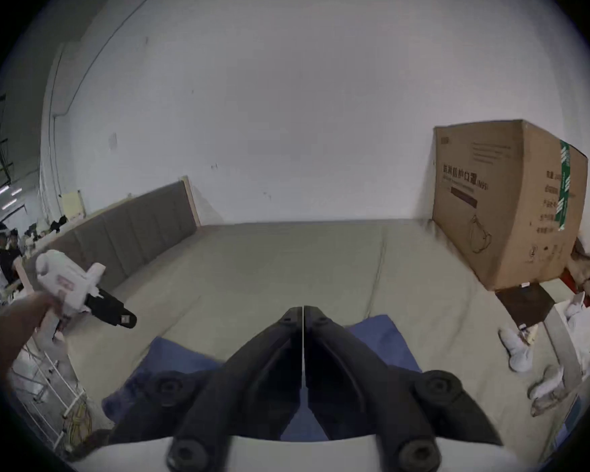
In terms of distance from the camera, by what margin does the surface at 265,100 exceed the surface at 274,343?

~76.7 cm

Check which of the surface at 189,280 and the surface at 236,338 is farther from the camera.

The surface at 189,280

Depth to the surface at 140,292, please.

~60.6 cm

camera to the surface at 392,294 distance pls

~46.9 cm

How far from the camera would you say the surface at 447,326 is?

~32.6 cm

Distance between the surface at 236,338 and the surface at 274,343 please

~41.5 cm

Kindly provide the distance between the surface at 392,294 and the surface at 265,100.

~105.0 cm

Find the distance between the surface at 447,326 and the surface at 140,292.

~104.6 cm

